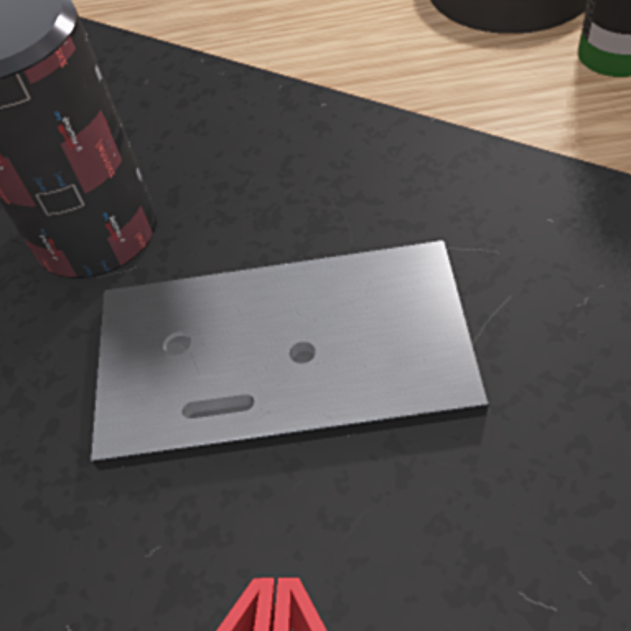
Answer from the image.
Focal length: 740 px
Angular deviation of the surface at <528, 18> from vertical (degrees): 0 deg
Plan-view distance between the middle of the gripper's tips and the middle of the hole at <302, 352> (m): 0.13 m
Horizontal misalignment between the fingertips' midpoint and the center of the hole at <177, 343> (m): 0.15 m
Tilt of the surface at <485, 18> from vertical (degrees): 0 deg
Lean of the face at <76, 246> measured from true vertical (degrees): 0 deg
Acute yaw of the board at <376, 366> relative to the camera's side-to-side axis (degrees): 6 deg
